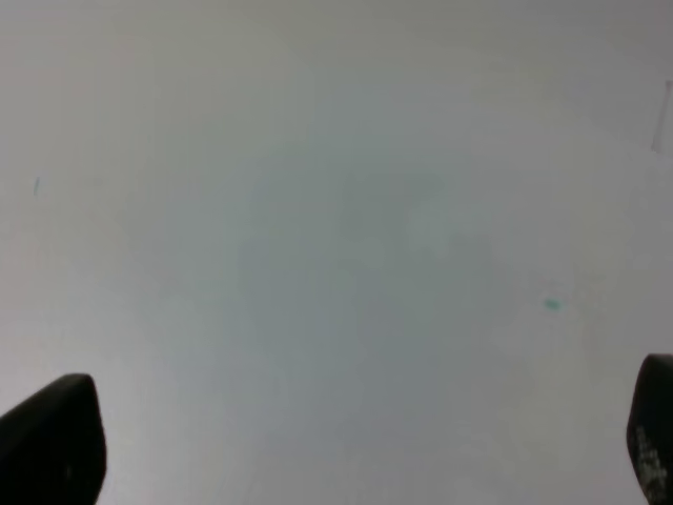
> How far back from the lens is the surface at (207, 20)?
51.2 centimetres.
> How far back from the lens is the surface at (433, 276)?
41.5 centimetres.
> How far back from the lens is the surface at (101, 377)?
36.0 centimetres.
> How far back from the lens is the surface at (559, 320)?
40.8 centimetres.
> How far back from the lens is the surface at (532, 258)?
43.0 centimetres.
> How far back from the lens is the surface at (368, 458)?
35.2 centimetres.
